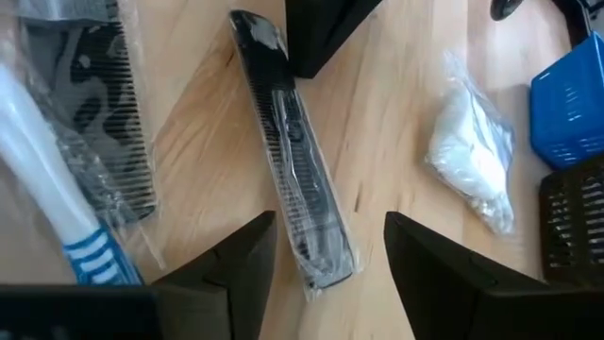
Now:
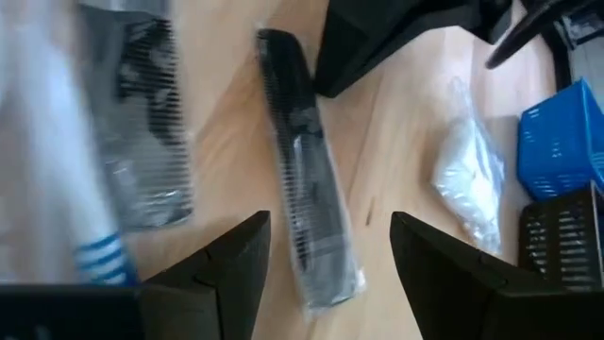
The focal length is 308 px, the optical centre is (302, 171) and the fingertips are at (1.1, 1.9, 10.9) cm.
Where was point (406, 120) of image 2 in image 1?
[394, 96]
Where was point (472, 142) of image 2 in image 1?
[468, 114]
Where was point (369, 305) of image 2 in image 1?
[366, 286]
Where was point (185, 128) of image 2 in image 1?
[143, 128]
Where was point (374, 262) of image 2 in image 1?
[366, 244]
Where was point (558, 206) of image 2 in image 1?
[579, 173]
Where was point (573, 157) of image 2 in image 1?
[593, 119]
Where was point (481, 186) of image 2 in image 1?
[484, 159]
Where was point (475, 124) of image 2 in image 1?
[471, 94]
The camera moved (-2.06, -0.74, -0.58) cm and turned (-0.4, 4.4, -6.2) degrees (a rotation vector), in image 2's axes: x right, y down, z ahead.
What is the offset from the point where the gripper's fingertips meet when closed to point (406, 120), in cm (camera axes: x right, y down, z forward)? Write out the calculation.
Match in image 1: (394, 96)
Lens distortion: small
Without the rotation = (394, 96) rotated by (0.4, -4.4, 6.2) degrees = (376, 104)
Shift in x = 376 - 406 = -30 px
Pixels from centre = 376 - 302 = 74 px
Depth = (focal length * move right - pixels from centre * move ahead) / shift = (308 * (-2.06) - 74 * (-0.58)) / (-30) = (-634.48 - (-42.92)) / (-30) = -591.56 / (-30) = 19.7 cm
Right of the camera = (x - centre x) * depth / focal length = (406 - 302) * 19.7 / 308 = 6.7 cm
Down from the camera = (y - centre y) * depth / focal length = (120 - 171) * 19.7 / 308 = -3.3 cm
From the fingertips = (right, down, depth) - fingertips = (6.7, -3.3, 19.7) - (1.1, 1.9, 10.9) = (5.6, -5.2, 8.8) cm
Is that point where the fingertips would close? no
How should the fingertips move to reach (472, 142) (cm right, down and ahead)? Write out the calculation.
Match in image 1: (468, 114)
Lens distortion: small
Without the rotation = (468, 114) rotated by (0.4, -4.4, 6.2) degrees = (444, 130)
Shift in x = 444 - 472 = -28 px
Pixels from centre = 444 - 302 = 142 px
Depth = (focal length * move right - pixels from centre * move ahead) / shift = (308 * (-2.06) - 142 * (-0.58)) / (-28) = (-634.48 - (-82.36)) / (-28) = -552.12 / (-28) = 19.7 cm
Right of the camera = (x - centre x) * depth / focal length = (472 - 302) * 19.7 / 308 = 10.9 cm
Down from the camera = (y - centre y) * depth / focal length = (142 - 171) * 19.7 / 308 = -1.9 cm
From the fingertips = (right, down, depth) - fingertips = (10.9, -1.9, 19.7) - (1.1, 1.9, 10.9) = (9.8, -3.8, 8.8) cm
Is that point where the fingertips would close? no
